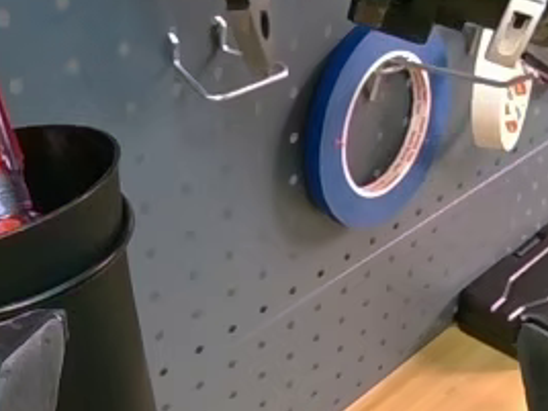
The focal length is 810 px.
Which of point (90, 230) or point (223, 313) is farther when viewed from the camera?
point (223, 313)

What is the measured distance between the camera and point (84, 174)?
0.820 ft

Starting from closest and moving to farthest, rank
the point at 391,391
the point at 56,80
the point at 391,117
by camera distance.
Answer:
the point at 56,80, the point at 391,117, the point at 391,391

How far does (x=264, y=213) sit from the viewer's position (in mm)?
424

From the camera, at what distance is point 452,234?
1.955 ft

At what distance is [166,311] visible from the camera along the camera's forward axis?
39.3cm

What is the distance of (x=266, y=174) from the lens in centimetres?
41.4

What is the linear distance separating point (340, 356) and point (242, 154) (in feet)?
0.652

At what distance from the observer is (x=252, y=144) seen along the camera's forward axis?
15.69 inches

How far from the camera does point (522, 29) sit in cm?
25.3

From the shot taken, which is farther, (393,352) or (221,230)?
(393,352)

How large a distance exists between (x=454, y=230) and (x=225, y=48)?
0.957ft

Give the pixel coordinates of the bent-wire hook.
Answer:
[219,97]

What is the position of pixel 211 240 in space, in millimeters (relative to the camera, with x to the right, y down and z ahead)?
(-32, 18, 399)

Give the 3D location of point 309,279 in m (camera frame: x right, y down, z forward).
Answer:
(0.020, 0.044, 0.476)

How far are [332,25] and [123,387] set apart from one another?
0.242 m

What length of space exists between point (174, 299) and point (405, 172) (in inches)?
6.49

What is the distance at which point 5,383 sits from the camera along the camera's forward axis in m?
0.097
